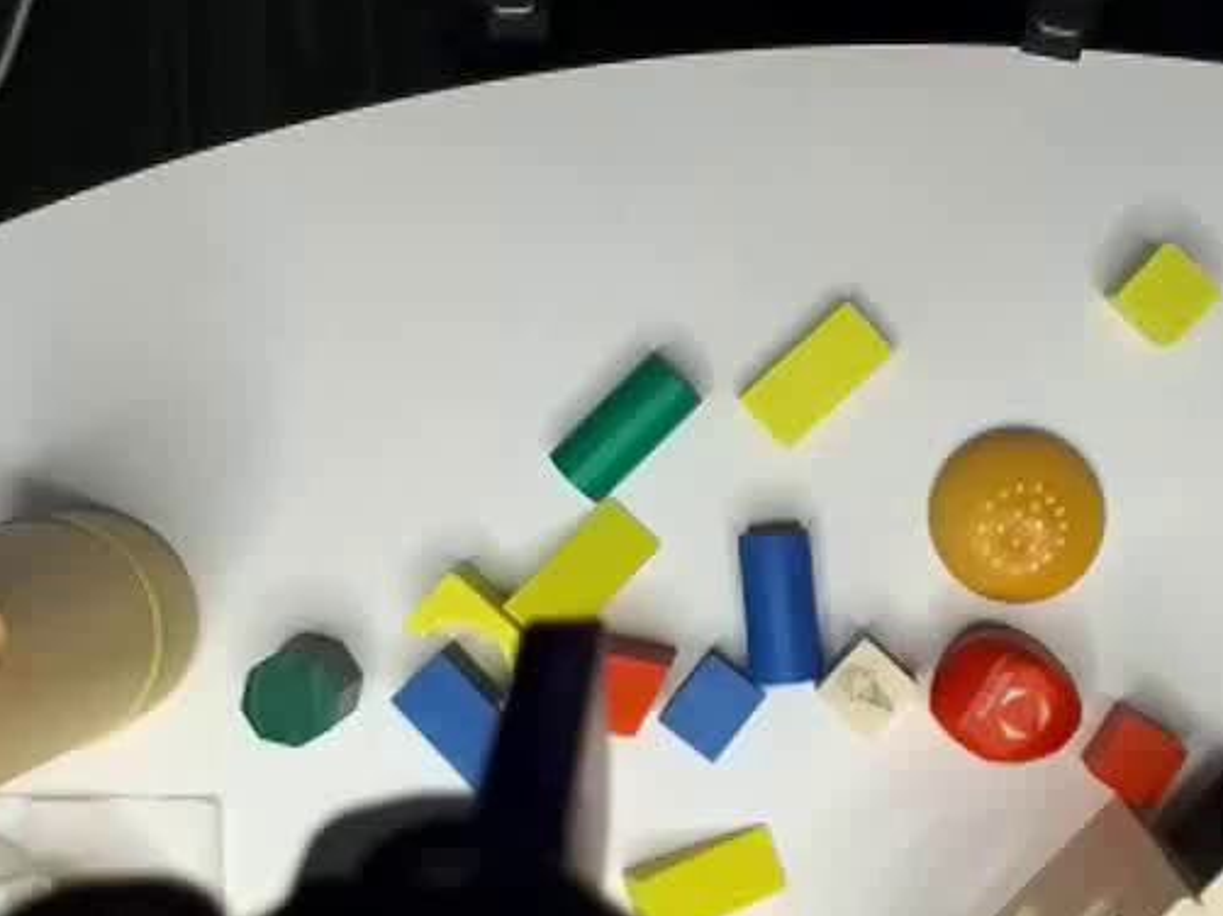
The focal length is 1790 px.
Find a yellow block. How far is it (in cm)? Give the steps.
Pixel: (814, 376)
Opposite edges: (763, 422), (871, 324)
Apparent span = √((871 − 763)² + (422 − 324)²) = 146 px
Actual span ≈ 5.9 cm
Depth = focal length × actual span / apparent span = 1790 × 5.9 / 146 = 72.3 cm
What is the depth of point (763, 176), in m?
0.73
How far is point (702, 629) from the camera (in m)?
0.73
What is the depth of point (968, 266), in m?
0.72
